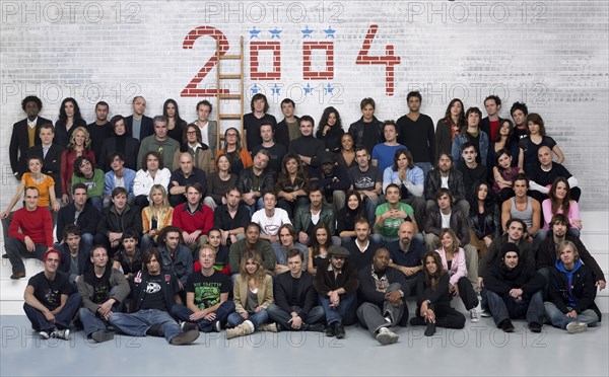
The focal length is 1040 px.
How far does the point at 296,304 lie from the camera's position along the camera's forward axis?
33.5 ft

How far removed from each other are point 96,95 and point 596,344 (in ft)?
23.6

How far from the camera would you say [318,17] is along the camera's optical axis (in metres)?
13.5

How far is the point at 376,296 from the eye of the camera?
32.9 feet

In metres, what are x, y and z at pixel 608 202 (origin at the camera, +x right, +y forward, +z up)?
(3.97, 13.62, -0.18)

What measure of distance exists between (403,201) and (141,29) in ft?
14.4

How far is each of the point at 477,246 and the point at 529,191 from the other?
941 millimetres

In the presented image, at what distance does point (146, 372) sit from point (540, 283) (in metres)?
4.01

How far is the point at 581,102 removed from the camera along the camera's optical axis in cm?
1355

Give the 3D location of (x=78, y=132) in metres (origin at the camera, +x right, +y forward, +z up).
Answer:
(-2.62, 12.11, 0.65)

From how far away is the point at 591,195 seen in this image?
13602mm

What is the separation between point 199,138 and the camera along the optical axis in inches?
487

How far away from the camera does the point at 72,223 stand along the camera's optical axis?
11250 mm

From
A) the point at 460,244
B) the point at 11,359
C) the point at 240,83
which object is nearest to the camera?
the point at 11,359

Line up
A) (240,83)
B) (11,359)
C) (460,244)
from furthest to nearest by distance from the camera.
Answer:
(240,83) > (460,244) > (11,359)

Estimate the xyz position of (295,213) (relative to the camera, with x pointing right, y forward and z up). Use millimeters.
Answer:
(-93, 11273, -269)

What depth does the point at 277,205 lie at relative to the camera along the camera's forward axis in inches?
450

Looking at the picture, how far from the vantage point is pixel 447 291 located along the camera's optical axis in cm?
1012

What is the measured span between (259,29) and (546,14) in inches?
147

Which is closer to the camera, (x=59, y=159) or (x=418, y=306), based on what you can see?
(x=418, y=306)

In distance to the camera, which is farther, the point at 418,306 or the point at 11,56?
the point at 11,56

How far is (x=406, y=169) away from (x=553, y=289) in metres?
2.36

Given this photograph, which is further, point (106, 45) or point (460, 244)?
point (106, 45)
